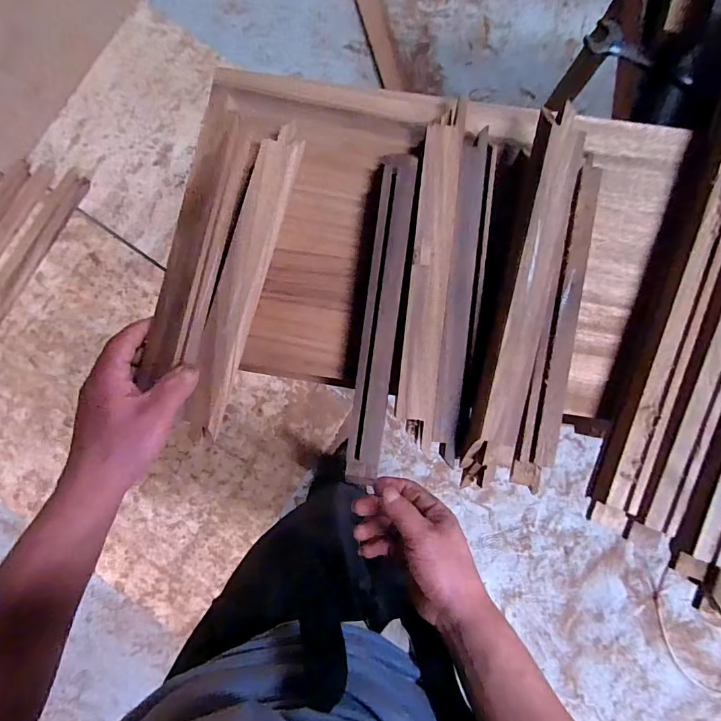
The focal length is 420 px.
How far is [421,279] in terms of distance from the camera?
398mm

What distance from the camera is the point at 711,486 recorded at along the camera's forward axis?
1.263 ft

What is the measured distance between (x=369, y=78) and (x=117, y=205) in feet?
2.86

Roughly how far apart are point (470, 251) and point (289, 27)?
141.0cm

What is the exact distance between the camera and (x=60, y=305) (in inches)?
47.98

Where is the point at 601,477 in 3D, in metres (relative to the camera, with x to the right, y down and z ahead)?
(0.230, 0.112, 0.402)

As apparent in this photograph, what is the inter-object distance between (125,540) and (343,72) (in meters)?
1.59

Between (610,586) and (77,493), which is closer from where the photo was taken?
(77,493)

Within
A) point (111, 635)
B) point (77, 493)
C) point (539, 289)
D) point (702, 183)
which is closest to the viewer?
point (77, 493)

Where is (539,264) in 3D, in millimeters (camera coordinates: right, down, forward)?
(155, -83, 368)

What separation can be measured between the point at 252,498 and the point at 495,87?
148.7 centimetres

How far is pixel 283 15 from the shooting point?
53.89 inches

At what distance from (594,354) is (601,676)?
131.5 centimetres

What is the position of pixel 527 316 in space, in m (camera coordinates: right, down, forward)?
(0.144, -0.037, 0.365)

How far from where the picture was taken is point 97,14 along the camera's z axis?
1305mm

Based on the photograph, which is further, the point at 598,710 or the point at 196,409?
the point at 598,710

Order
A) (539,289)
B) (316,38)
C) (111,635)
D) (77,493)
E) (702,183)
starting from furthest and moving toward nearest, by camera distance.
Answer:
(316,38), (111,635), (702,183), (539,289), (77,493)

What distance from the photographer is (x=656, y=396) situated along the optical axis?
387 millimetres

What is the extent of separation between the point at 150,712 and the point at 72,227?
134.0 cm

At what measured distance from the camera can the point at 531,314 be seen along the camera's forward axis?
0.37m

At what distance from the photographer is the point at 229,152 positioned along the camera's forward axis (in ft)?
1.19

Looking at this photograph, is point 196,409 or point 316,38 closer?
point 196,409

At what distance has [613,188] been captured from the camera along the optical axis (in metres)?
0.44
